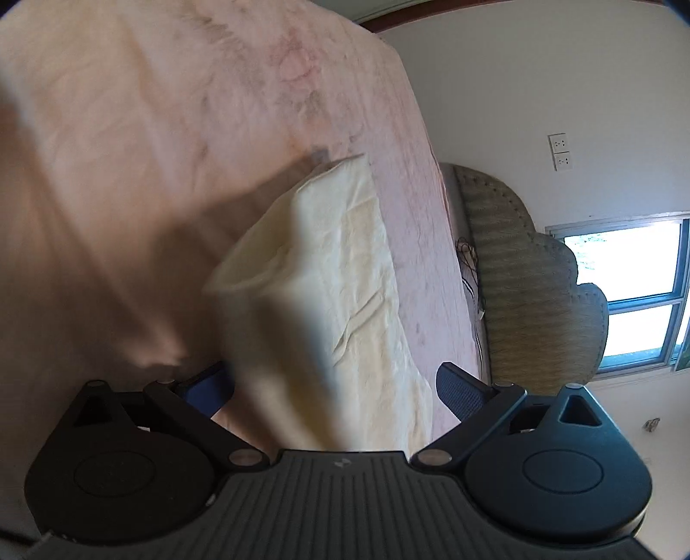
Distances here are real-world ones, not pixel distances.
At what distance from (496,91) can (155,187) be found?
1.485 metres

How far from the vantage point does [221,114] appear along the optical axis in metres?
0.141

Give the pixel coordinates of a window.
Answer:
(638, 297)

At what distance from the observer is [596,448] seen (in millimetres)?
51

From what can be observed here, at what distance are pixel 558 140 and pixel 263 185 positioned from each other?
59.37 inches

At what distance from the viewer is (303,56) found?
0.211m

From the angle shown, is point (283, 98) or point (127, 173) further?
point (283, 98)

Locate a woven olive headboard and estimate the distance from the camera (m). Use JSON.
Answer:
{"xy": [530, 292], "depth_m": 1.471}

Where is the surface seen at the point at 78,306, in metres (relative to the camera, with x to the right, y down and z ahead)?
(-0.088, 0.006, 0.081)

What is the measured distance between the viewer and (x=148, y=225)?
109 millimetres

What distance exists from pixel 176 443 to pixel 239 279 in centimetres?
7.7

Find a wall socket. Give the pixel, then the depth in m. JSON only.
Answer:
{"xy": [561, 150], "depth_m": 1.118}

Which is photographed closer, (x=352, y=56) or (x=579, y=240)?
(x=352, y=56)

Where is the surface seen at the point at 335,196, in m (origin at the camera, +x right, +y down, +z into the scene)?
(-0.004, -0.058, 0.195)

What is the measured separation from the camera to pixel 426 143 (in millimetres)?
606

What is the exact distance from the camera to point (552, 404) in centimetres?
7.4

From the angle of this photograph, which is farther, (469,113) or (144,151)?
(469,113)

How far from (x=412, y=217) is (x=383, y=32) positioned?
124.3 centimetres

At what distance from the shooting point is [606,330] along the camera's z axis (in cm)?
139.1

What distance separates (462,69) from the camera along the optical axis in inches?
43.15
